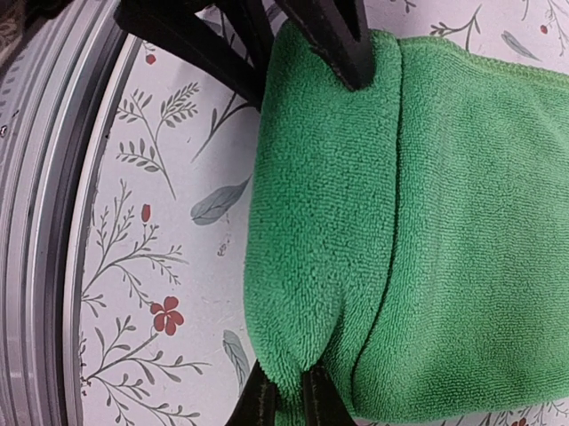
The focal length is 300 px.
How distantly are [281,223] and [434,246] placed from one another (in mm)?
57

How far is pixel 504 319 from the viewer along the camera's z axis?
0.312 ft

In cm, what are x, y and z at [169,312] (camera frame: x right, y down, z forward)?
(-5.3, 4.7, 12.6)

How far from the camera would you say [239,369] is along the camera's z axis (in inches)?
4.68

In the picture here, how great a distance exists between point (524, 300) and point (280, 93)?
0.416 ft

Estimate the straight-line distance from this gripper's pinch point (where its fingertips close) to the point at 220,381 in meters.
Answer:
0.047

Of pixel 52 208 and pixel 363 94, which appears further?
pixel 52 208

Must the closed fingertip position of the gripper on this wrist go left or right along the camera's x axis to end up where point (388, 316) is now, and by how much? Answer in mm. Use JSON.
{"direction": "right", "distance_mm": 34}

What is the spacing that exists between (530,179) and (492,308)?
56 mm

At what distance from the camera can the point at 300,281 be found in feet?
0.276

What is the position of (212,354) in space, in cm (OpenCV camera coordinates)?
(-3.2, 6.4, 12.1)

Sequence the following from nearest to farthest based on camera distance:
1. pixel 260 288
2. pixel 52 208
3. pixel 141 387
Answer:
pixel 260 288, pixel 141 387, pixel 52 208

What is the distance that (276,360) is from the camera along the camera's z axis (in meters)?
0.079

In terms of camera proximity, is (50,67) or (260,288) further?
(50,67)

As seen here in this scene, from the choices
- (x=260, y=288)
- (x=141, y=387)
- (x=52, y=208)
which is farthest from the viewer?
(x=52, y=208)

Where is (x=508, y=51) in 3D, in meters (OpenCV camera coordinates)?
(0.117, -0.084, 0.114)

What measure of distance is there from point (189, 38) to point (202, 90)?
0.048m

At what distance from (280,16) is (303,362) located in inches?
6.07

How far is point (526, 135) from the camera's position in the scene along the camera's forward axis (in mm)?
101

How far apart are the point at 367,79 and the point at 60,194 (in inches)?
7.40

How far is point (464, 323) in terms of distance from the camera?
9.8 centimetres

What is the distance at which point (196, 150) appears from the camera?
13.3 centimetres

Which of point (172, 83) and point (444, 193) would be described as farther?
point (172, 83)

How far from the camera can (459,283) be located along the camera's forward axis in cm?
10.1

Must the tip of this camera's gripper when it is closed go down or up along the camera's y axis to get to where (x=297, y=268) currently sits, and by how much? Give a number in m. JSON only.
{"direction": "up", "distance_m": 0.036}

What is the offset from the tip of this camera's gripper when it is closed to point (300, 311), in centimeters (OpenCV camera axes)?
(0.3, -2.4, -1.1)

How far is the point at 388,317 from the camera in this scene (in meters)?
0.095
